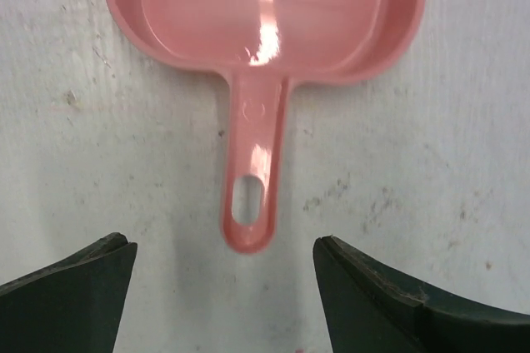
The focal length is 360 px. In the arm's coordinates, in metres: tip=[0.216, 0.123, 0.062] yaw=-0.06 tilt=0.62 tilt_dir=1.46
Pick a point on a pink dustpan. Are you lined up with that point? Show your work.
Pink dustpan: at (274, 43)
Spot straight below the gripper: (219, 209)
Gap right in the picture ≈ 0.028 m
Gap up in the picture ≈ 0.086 m
Picture right, in the arm's axes = (cos(yaw), sin(yaw)) = (cos(-0.06), sin(-0.06)) = (0.998, -0.060)
Picture up, in the arm's axes = (-sin(yaw), cos(yaw)) = (0.060, 0.998)
Move = gap right * picture right + gap up * picture up = 0.028 * (0.998, -0.060) + 0.086 * (0.060, 0.998) = (0.033, 0.084) m
New position = tip + move = (0.216, 0.123) + (0.033, 0.084) = (0.249, 0.207) m
Distance to move = sqrt(0.033^2 + 0.084^2) = 0.090 m
Lined up (within 0.02 m)? 0.090 >= 0.02, so no
